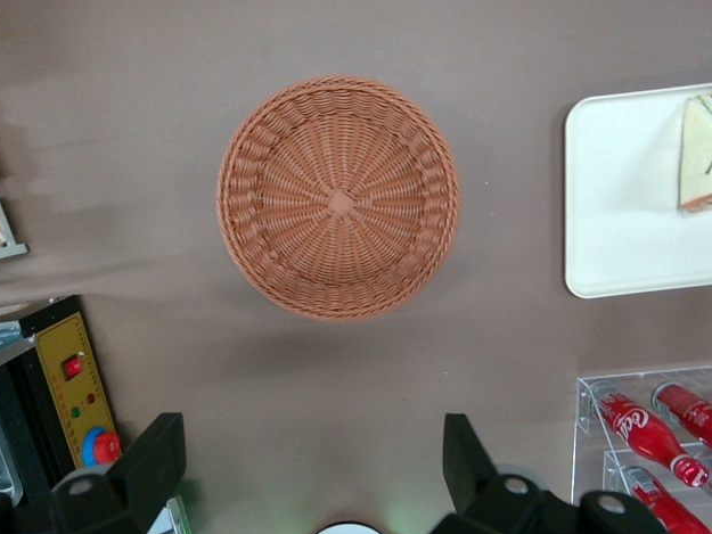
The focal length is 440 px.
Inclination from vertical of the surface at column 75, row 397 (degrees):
1
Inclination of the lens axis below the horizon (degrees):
79
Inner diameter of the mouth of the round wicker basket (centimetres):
27.6
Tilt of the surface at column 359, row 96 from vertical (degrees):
32
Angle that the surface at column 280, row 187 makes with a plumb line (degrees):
89
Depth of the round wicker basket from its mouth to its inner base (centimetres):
4.9
